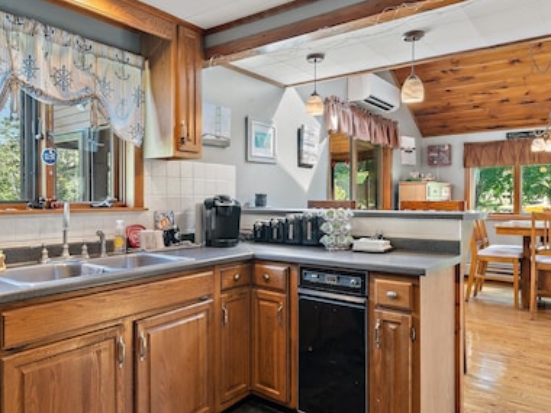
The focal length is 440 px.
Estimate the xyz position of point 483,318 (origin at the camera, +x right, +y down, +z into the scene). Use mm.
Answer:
(2020, 1094, 4510)

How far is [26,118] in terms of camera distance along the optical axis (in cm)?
225

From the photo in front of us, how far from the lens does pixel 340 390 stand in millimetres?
2163

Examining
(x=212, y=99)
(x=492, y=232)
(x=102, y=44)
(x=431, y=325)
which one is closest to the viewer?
(x=431, y=325)

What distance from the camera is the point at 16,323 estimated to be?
56.8 inches

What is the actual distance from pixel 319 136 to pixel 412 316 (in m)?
3.08

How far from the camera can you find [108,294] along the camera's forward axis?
173cm

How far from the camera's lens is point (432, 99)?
657 centimetres

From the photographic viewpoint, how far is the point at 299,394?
231 centimetres

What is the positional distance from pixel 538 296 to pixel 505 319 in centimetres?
69

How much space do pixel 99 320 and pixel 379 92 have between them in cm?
467

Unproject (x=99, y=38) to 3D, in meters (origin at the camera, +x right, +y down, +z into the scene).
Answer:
(-1.01, -0.96, 2.48)

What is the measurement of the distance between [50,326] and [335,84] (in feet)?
14.1

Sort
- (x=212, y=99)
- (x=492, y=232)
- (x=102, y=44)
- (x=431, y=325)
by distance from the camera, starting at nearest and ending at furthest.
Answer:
(x=431, y=325), (x=102, y=44), (x=212, y=99), (x=492, y=232)

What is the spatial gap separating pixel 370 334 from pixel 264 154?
7.15 ft

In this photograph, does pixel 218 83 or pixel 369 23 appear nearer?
pixel 369 23

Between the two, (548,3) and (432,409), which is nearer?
(432,409)

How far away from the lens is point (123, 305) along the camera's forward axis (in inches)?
70.6

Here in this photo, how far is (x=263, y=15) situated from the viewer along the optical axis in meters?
2.63

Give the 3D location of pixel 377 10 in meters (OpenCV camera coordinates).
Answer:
(0.50, -0.98, 2.27)

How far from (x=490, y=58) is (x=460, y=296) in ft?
14.1

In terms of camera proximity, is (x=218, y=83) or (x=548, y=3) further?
(x=218, y=83)

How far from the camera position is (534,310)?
4494 millimetres
